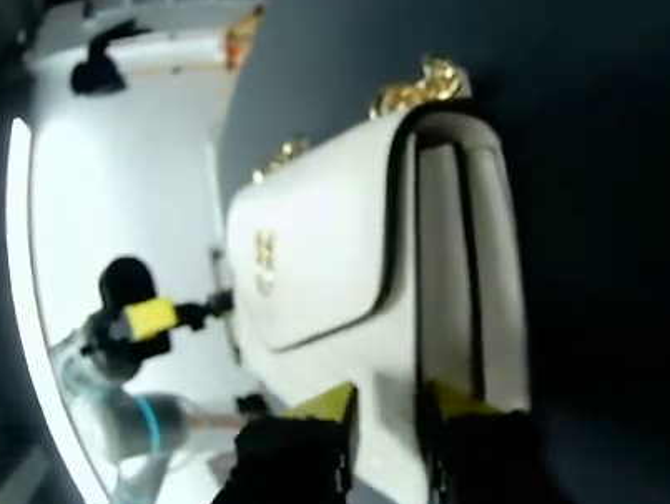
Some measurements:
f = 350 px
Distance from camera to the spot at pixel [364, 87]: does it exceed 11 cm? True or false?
True
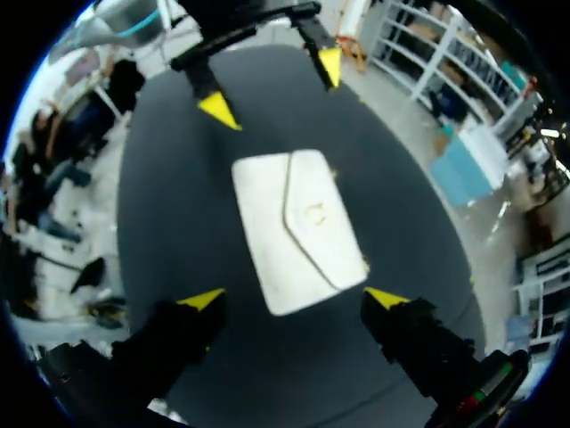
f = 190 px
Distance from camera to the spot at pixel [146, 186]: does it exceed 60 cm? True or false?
False
